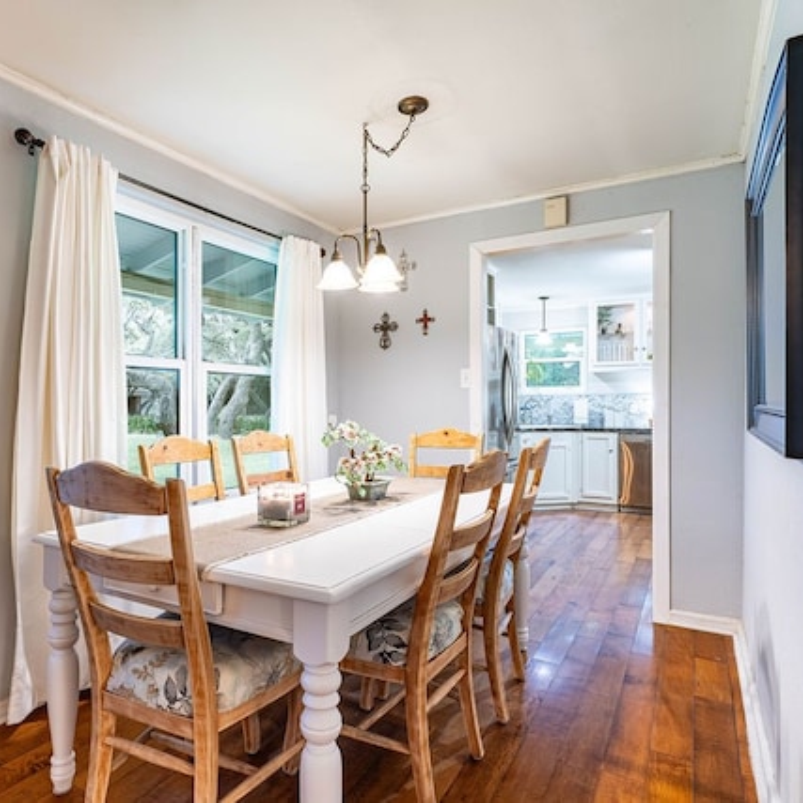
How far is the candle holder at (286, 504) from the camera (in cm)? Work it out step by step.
Edges: (256, 504), (309, 504)
Real size: about 16.4 cm
Apparent size = 309 - 256 = 53 px
Focal length: about 600 px
Distance = focal length * real size / apparent size = 600 * 16.4 / 53 = 185.7 cm
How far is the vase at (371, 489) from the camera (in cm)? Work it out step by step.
Edges: (347, 494), (389, 486)
Real size: about 16.2 cm
Apparent size = sqrt((389 - 347)^2 + (494 - 486)^2) = 43 px
Distance = focal length * real size / apparent size = 600 * 16.2 / 43 = 226.0 cm
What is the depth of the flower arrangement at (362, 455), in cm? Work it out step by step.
Edges: (352, 420), (352, 500)
Real size: about 30.5 cm
Apparent size = 500 - 420 = 80 px
Distance = focal length * real size / apparent size = 600 * 30.5 / 80 = 228.8 cm
